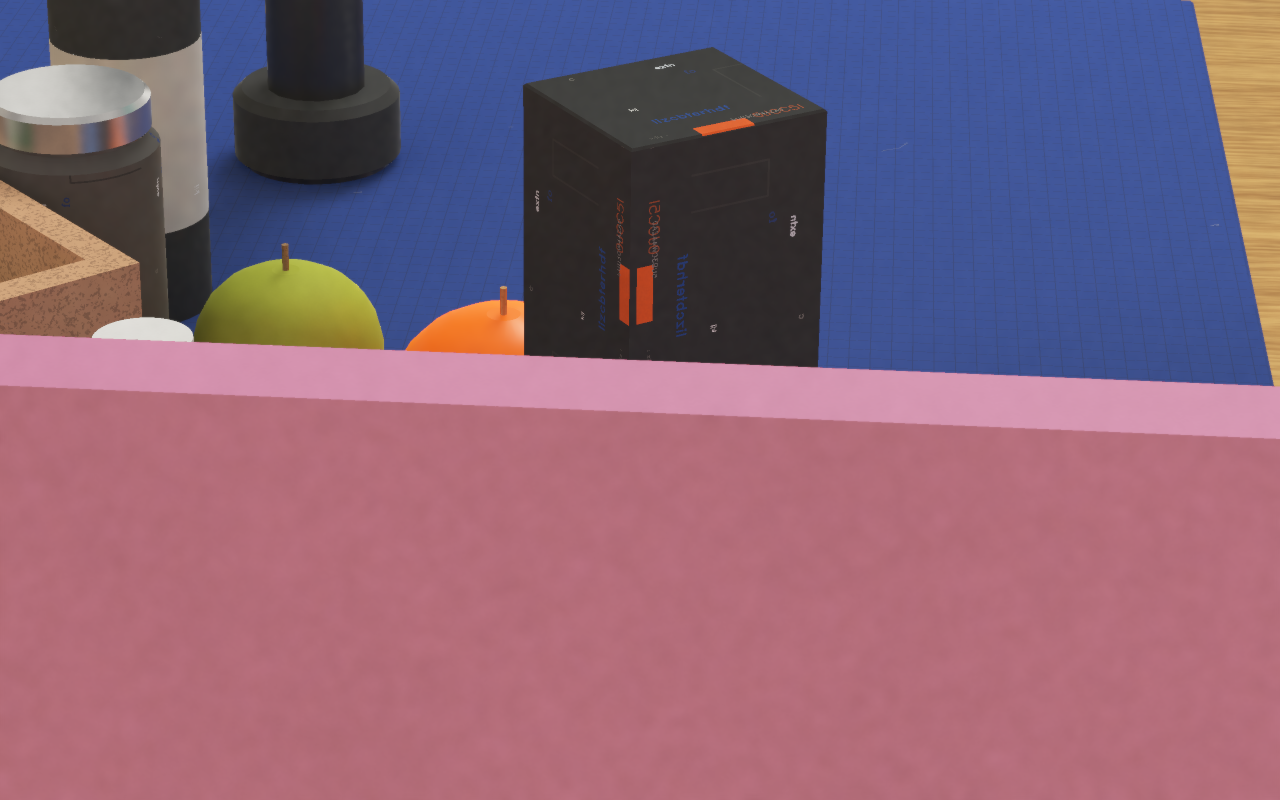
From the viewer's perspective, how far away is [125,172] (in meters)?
1.263

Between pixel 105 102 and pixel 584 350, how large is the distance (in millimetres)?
234

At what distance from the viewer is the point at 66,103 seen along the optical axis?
49.71 inches

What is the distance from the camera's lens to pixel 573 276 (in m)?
1.130

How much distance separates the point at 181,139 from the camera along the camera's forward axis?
141.1 centimetres

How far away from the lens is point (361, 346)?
1.316 meters

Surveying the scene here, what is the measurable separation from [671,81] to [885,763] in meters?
0.562

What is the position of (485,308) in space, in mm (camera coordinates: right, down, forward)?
(-55, -33, 1265)

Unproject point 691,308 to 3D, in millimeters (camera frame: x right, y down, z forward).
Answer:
(16, -29, 1115)

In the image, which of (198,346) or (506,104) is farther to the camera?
(506,104)

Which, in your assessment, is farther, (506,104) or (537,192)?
(506,104)

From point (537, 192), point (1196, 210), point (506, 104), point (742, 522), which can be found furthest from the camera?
point (506, 104)

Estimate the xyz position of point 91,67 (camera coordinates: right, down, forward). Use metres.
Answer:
(-0.200, -0.122, 1.296)

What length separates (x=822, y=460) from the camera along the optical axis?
22.60 inches

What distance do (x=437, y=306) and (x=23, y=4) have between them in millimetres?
436

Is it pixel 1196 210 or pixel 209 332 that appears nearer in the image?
pixel 209 332

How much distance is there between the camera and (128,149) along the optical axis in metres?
1.267

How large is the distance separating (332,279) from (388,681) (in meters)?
0.734

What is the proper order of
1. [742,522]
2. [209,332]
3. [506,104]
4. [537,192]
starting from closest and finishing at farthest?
1. [742,522]
2. [537,192]
3. [209,332]
4. [506,104]

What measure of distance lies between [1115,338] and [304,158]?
37.4cm

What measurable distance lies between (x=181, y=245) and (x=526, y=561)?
86.3 centimetres

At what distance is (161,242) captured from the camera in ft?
4.246

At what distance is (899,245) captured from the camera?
152.2 centimetres
